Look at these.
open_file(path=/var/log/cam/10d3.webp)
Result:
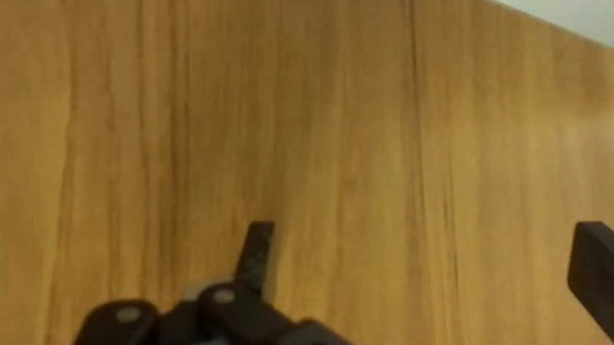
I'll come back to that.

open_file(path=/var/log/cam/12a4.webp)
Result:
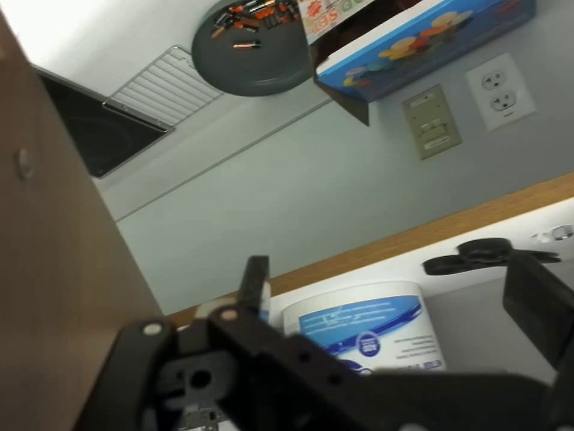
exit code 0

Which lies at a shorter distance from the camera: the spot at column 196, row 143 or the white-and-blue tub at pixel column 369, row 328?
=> the white-and-blue tub at pixel column 369, row 328
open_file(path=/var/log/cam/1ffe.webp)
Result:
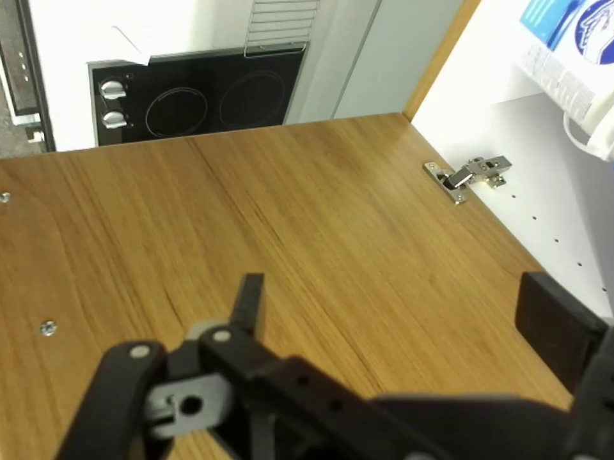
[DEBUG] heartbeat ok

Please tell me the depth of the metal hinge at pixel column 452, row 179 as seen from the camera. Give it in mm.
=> 510 mm
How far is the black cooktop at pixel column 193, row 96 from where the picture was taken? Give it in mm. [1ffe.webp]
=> 1105 mm
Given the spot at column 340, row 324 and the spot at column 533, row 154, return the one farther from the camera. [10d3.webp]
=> the spot at column 533, row 154
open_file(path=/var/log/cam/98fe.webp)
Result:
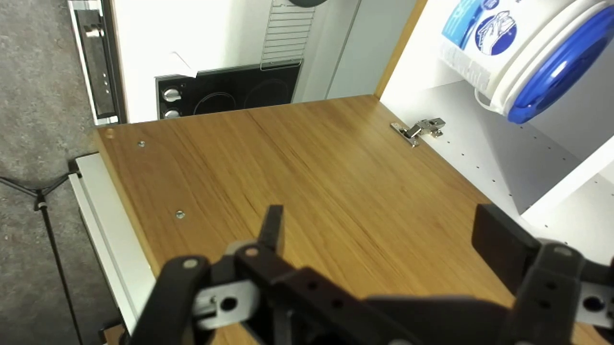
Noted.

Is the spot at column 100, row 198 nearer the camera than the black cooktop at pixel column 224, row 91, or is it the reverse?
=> the black cooktop at pixel column 224, row 91
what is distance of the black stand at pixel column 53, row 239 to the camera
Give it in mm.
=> 2197 mm
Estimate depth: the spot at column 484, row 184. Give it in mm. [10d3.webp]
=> 304 mm
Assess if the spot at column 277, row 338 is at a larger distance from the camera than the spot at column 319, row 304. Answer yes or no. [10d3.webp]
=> no
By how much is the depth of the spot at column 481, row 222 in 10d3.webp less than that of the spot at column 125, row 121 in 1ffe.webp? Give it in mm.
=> 751 mm
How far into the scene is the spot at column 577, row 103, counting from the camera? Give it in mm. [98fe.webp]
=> 710 mm
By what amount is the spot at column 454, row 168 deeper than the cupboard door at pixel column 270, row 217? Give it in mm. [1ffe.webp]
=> 153 mm
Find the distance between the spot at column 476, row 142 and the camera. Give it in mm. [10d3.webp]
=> 305 mm
